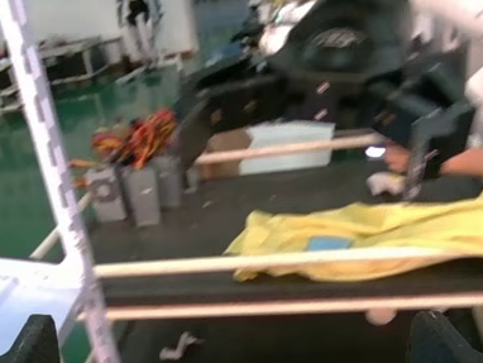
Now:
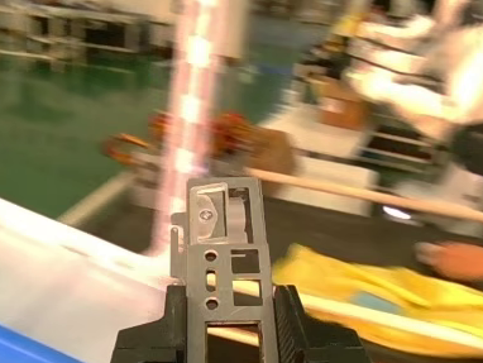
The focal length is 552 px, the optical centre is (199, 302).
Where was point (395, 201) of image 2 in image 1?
[345, 144]
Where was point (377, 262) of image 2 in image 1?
[334, 205]
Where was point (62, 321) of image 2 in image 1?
out of view
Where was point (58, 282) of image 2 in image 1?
out of view
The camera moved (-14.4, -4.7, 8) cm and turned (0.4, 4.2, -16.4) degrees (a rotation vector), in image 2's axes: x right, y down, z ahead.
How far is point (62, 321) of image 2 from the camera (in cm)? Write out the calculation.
In image 1: out of view, so can't triangulate
Estimated depth ≈ 49.5 cm
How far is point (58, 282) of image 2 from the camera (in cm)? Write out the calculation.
In image 1: out of view, so can't triangulate
Estimated depth ≈ 53.9 cm
